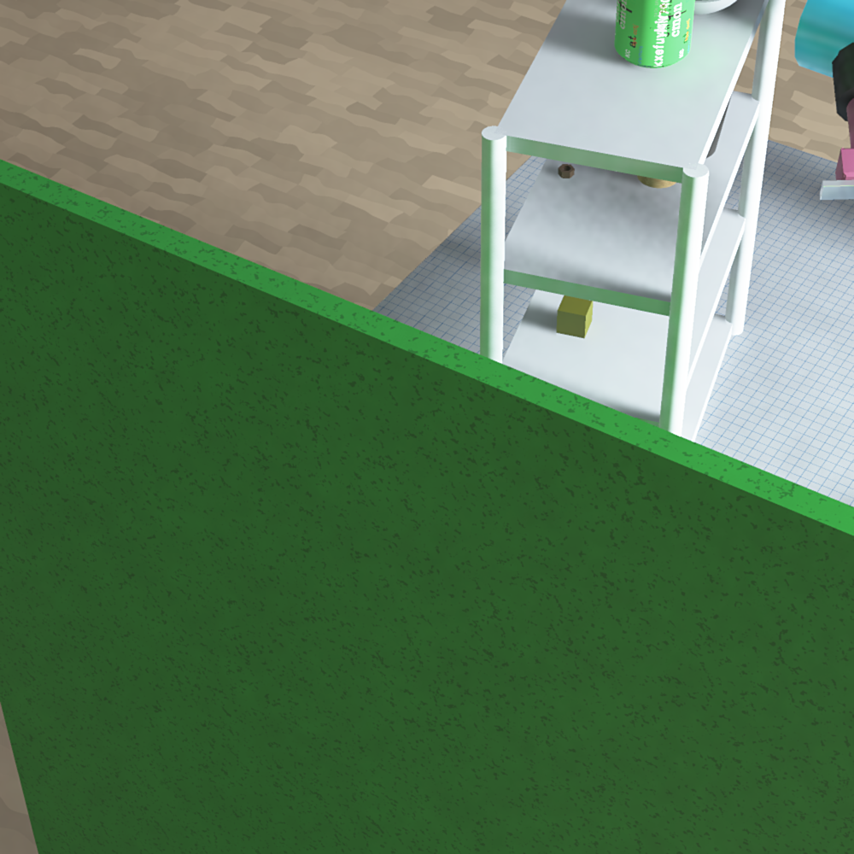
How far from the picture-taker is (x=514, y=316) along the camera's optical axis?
207.3 centimetres

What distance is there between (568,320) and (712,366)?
9.69 inches

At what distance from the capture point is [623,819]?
132.3 centimetres

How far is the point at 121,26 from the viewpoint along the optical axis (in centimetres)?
392.8

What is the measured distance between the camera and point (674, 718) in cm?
122.6

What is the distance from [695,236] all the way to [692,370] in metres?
0.243

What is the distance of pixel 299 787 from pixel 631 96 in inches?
24.51

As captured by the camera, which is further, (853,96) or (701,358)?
(701,358)

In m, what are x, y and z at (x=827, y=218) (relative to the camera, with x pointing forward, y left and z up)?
(2.192, -0.447, 0.233)

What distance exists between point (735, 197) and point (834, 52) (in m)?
0.573

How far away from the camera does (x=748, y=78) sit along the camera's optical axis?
12.349 ft

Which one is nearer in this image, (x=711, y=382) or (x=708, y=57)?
(x=708, y=57)

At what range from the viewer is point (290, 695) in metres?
1.472

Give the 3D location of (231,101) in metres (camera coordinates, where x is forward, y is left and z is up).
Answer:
(3.727, 0.371, 0.619)

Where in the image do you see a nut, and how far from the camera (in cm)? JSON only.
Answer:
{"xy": [566, 171], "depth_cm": 176.0}

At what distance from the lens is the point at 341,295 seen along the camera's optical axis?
3295 millimetres

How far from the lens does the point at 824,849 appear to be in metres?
1.220

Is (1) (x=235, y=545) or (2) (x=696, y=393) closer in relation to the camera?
(1) (x=235, y=545)
